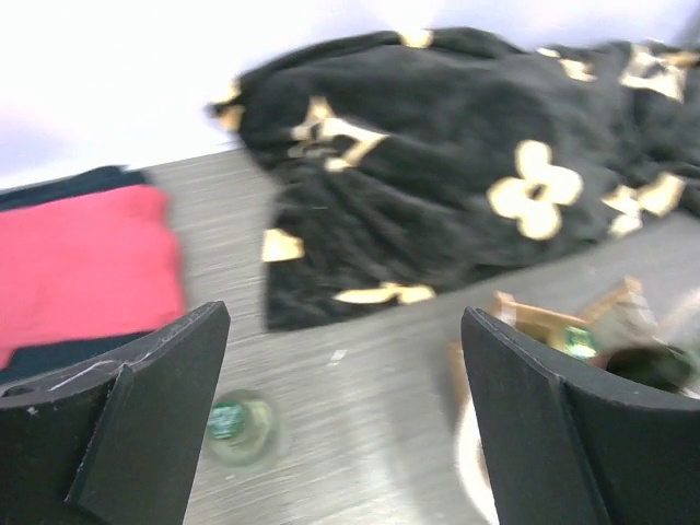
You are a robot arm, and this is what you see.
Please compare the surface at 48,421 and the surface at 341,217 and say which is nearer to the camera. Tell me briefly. The surface at 48,421 is closest.
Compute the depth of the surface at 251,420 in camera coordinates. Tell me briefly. The camera is 0.307 metres from the surface at 251,420.
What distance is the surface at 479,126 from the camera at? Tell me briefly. Maybe 0.461 metres.
